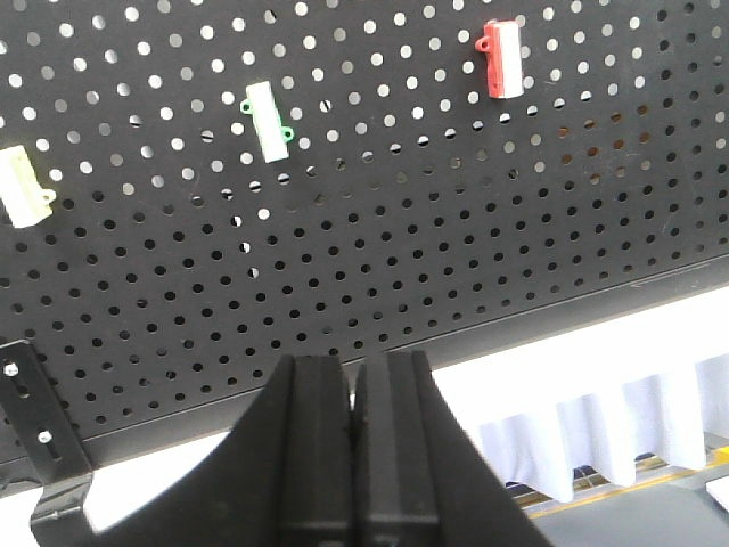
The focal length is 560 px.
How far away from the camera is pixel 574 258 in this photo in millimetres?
356

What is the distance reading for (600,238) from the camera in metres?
0.35

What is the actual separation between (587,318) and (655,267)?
54 mm

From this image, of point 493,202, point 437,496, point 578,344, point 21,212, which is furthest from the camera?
point 578,344

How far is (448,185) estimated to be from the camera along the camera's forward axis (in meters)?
0.33

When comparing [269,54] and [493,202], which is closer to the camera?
[269,54]

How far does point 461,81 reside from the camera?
0.31 m

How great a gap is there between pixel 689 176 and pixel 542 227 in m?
0.10

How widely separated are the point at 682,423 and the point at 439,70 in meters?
1.24

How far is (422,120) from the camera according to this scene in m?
0.31

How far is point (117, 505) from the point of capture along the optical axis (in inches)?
12.97

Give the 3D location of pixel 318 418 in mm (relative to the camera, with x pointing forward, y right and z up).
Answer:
(90, -5, -27)

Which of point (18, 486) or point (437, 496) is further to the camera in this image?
point (18, 486)

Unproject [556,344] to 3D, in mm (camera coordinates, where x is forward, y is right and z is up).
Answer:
(365, 132, -62)

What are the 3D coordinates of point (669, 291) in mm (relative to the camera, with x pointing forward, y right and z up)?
(370, 207, -28)

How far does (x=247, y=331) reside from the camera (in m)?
0.34

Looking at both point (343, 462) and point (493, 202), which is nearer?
point (343, 462)

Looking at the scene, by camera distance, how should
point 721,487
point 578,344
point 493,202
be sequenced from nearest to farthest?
1. point 493,202
2. point 578,344
3. point 721,487

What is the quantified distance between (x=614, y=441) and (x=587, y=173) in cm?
110.6

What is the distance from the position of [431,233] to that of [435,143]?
0.05 m

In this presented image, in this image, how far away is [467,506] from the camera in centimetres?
7.0

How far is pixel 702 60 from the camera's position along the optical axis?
1.062 feet

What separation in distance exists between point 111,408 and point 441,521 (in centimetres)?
32.0
